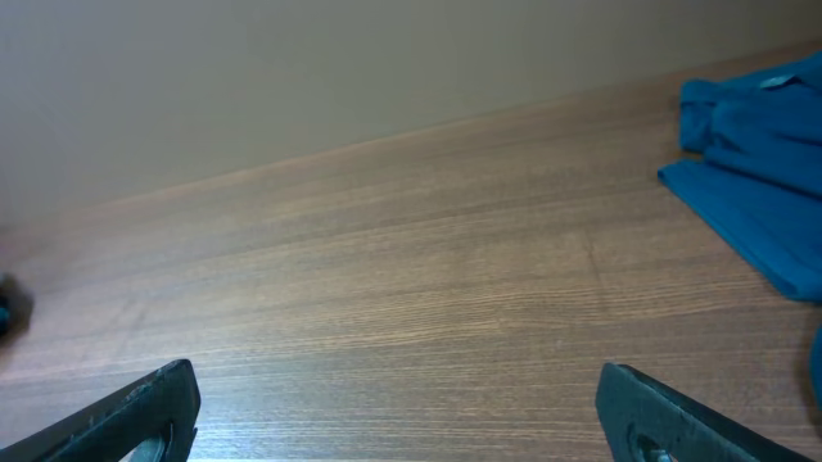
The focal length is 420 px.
> how much further does the gripper need to advance to be level with the blue fabric near (752, 116)
Give it in cm.
29.0 centimeters.
> What's the left-right and up-down distance between where the gripper is pointing and the blue fabric near (752, 116)? Give it in cm.
29.1 centimeters right; 1.4 centimeters up.
